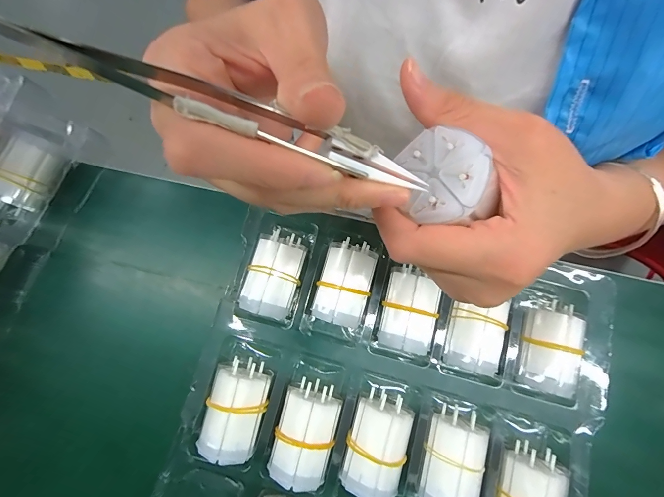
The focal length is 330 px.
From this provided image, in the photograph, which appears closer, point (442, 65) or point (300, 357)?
point (442, 65)

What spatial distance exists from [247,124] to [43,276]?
0.968 ft

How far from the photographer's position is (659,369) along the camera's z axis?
12.13 inches

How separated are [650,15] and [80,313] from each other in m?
0.396

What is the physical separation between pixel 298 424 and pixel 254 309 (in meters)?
0.083

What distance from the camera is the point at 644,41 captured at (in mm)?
137

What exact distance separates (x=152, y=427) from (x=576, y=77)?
353 mm

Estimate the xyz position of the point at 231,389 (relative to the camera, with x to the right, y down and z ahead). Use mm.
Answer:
(-69, 97, 228)

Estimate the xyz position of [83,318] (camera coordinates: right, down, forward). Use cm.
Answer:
(-20.6, 5.8, 27.6)

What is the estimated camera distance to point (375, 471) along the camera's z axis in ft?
0.713

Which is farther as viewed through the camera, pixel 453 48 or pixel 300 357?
pixel 300 357

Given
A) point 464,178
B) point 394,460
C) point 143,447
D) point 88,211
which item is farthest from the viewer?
point 88,211

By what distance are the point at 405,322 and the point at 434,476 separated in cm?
10.2

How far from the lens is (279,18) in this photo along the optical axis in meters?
0.111

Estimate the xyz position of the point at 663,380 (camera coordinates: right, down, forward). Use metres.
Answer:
(0.304, 0.121, 0.305)

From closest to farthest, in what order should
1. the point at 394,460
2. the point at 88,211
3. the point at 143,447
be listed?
the point at 394,460 < the point at 143,447 < the point at 88,211

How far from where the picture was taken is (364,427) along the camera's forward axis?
227 mm

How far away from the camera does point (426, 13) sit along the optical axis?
0.542ft

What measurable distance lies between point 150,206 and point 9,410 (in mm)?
193

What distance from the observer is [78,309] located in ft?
0.914

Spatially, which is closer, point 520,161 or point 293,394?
point 520,161

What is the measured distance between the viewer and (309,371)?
26.7cm

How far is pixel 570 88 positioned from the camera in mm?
159
